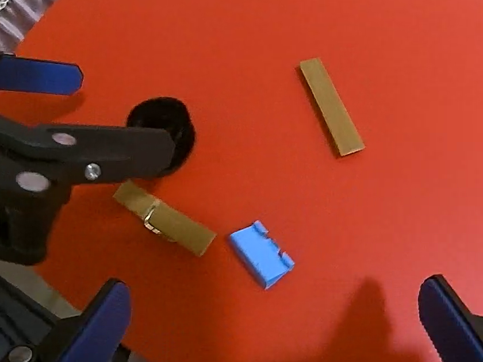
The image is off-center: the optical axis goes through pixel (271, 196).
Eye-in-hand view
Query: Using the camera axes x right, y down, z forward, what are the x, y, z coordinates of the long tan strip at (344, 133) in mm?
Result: (34, -23, 161)
